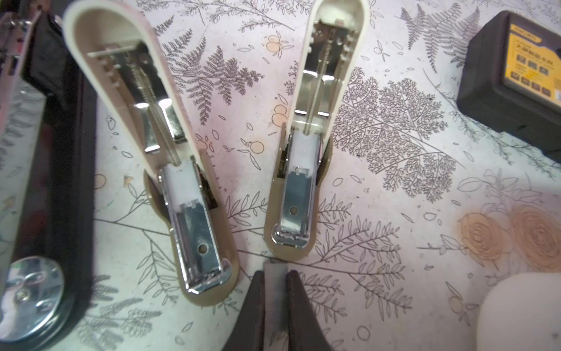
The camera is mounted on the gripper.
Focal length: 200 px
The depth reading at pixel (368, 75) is 6.0in.
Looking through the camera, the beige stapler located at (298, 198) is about 3.8in away.
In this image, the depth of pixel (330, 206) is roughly 4.6in.
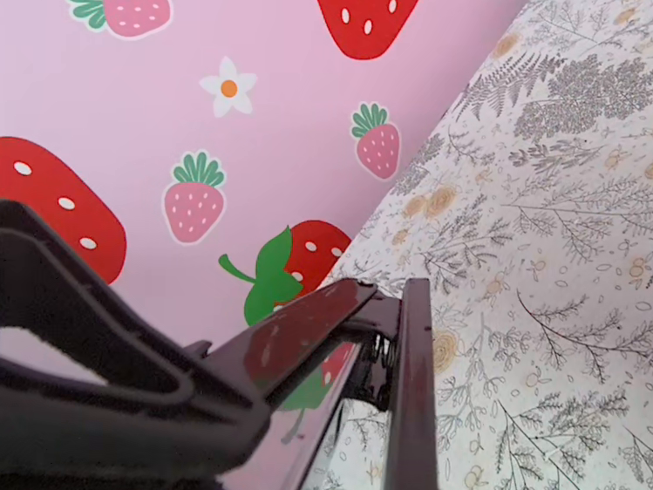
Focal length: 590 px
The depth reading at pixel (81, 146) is 24.9in.
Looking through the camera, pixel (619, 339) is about 13.5in away.
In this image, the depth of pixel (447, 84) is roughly 30.5in.
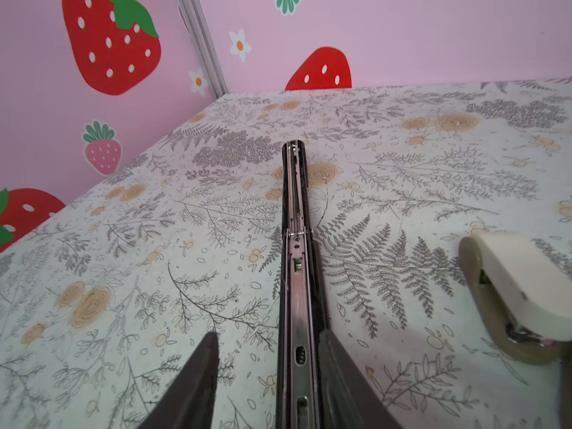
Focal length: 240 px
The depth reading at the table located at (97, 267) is 10.0in.
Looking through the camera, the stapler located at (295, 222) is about 7.9in away.
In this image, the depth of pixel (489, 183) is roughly 8.8in.
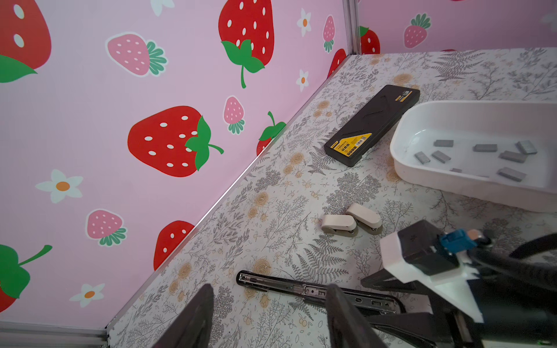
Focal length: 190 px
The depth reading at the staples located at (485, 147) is 14.1in.
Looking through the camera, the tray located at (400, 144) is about 15.9in away.
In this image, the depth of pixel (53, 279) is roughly 16.6in.
